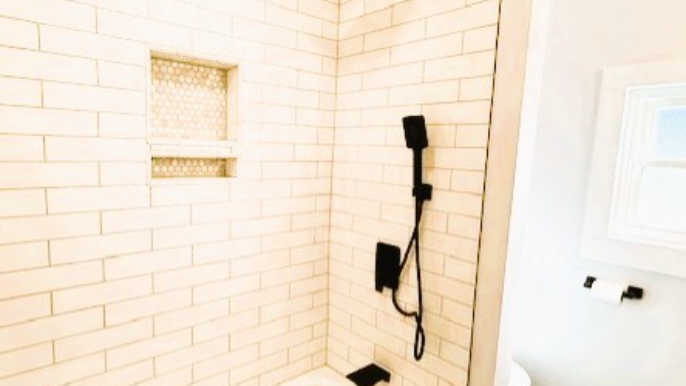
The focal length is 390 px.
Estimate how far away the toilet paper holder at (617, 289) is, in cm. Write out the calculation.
Opposite edges: (583, 284), (643, 298)
True size ~ 28.5 cm
Size in the image = sqrt((643 - 583)**2 + (298 - 284)**2) = 62 px
Distance from the camera = focal length * true size / size in the image = 390 * 28.5 / 62 = 179.3 cm
